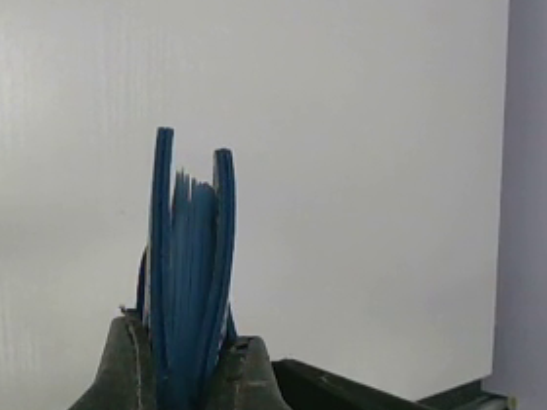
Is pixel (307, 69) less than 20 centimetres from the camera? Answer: No
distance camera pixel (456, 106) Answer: 69.1 centimetres
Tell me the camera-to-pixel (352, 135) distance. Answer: 58.0 centimetres
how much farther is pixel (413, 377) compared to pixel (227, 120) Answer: 17.8 centimetres
